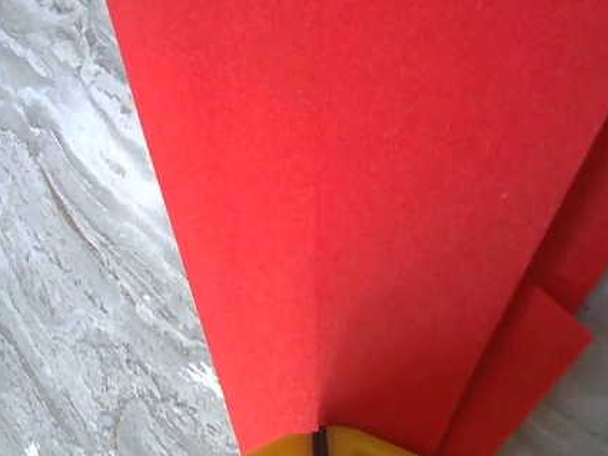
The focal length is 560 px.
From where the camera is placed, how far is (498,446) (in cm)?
7.3

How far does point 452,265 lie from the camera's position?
7.0 cm

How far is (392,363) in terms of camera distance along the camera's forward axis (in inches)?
3.08

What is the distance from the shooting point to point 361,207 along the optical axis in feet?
0.25

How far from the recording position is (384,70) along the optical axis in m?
0.07

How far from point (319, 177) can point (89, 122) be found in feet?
0.20

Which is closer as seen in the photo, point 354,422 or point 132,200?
point 354,422

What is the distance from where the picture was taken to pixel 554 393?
0.07 metres

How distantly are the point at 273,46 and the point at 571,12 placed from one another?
0.04 metres

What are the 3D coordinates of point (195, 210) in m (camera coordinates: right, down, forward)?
(-0.019, -0.003, 0.101)

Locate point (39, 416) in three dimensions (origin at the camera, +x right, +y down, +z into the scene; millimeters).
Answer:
(-76, 55, 160)

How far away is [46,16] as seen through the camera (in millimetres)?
119

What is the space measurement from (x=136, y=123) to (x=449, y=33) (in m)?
0.07

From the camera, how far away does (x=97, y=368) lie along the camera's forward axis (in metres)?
0.14

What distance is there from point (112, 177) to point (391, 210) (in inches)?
2.62

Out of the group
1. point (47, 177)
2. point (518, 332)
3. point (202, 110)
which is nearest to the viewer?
point (518, 332)

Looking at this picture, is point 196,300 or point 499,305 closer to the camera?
point 499,305

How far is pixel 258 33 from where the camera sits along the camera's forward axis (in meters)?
0.08

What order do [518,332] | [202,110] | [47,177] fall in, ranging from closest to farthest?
[518,332] < [202,110] < [47,177]

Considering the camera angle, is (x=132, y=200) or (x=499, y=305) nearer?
(x=499, y=305)

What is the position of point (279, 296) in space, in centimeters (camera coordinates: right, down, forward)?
(-0.4, 1.1, 9.1)

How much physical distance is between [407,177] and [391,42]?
0.055 ft

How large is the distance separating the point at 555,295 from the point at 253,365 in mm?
54
